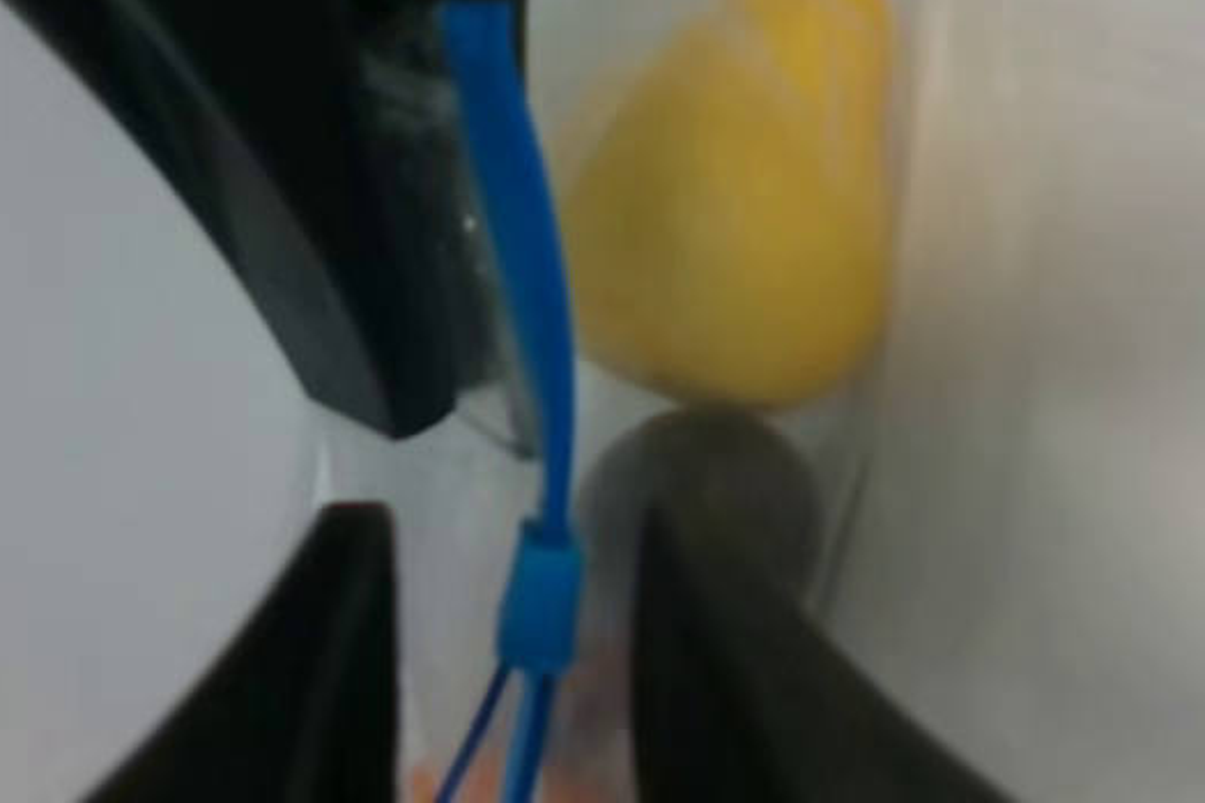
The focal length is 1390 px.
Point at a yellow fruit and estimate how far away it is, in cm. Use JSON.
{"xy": [727, 194], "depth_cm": 20.9}
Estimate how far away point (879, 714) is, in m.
0.088
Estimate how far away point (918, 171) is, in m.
0.257
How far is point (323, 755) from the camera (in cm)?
8.5
